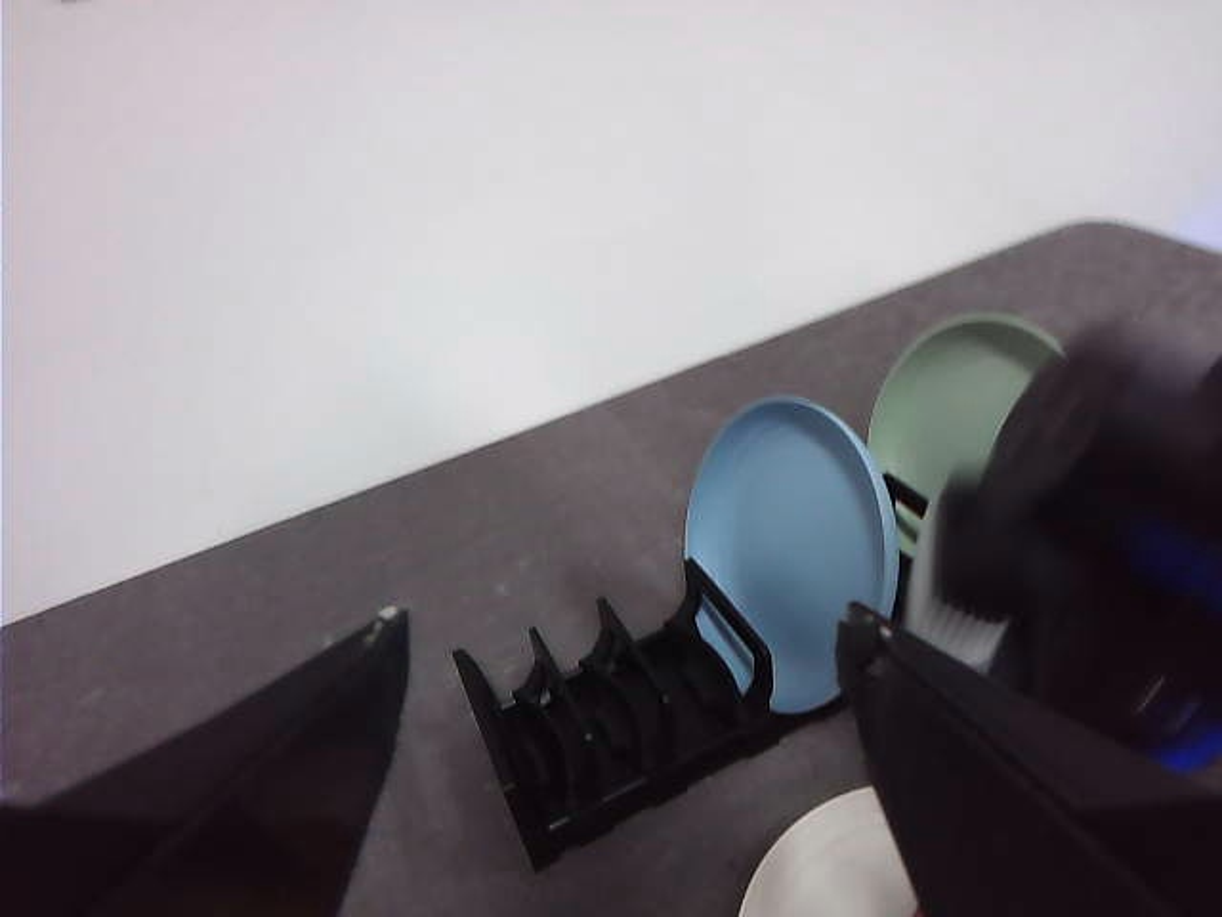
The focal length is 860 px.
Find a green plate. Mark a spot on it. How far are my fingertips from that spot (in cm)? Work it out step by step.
Where the fingertips would meet: pixel (625, 635), depth ≈ 13.3 cm
Green plate: pixel (951, 386), depth ≈ 62.0 cm
Ahead = object depth − fingertip depth = 62.0 − 13.3 = 48.7 cm
Right of the fingertips ≈ 23.2 cm
Down from the fingertips ≈ -7.9 cm
Straight-line distance = √(ahead² + right² + down²) = √(48.7² + 23.2² + (-7.9)²) = 54.5 cm
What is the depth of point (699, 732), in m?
0.557
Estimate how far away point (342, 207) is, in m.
0.748
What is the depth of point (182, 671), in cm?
70.7
